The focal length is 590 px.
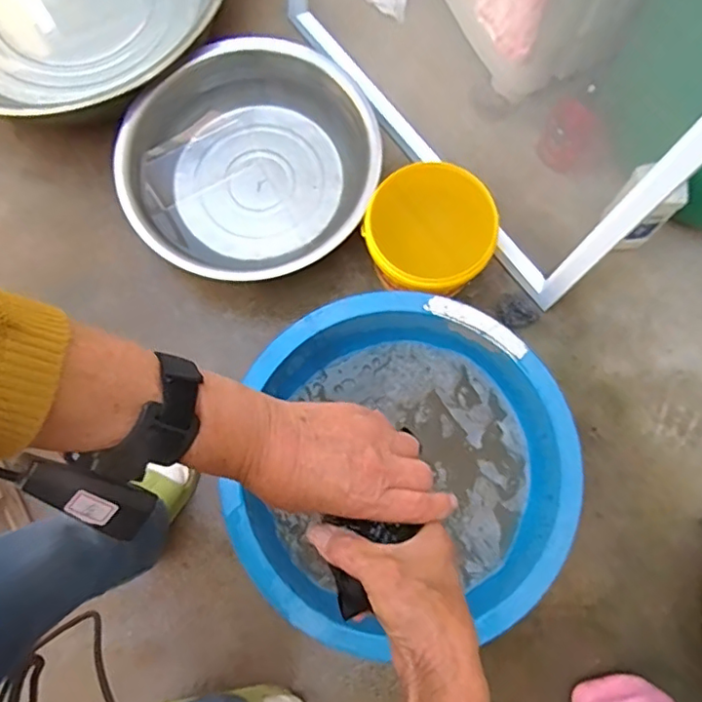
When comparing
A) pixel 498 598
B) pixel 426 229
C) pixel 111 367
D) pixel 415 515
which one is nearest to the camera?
pixel 111 367

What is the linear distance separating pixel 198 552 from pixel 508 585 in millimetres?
542

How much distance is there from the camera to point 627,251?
1.17 meters

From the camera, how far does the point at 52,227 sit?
1245 mm

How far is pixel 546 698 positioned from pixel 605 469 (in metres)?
0.41

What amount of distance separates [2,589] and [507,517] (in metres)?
0.76

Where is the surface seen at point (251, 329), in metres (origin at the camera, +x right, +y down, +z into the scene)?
(-0.193, -0.042, 1.146)

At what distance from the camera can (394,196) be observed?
3.396ft

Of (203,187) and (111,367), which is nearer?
(111,367)

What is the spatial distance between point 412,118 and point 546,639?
3.543 feet

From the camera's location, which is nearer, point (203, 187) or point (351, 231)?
point (351, 231)

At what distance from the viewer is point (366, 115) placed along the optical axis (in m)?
1.09

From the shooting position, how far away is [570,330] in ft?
3.75

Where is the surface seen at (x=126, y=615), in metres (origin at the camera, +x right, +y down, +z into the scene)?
(-0.388, 0.457, 1.026)

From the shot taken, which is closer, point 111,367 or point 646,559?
point 111,367

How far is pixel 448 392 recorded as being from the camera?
3.532 ft

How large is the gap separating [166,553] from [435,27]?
1.17 m

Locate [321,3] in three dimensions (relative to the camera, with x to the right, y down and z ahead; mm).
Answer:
(-67, -785, 1344)

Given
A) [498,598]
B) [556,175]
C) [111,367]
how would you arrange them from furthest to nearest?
1. [556,175]
2. [498,598]
3. [111,367]

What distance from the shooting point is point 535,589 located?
2.998 feet

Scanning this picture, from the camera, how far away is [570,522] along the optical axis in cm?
92.8

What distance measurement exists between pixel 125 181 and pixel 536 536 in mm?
940

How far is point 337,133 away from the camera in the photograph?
4.186 feet
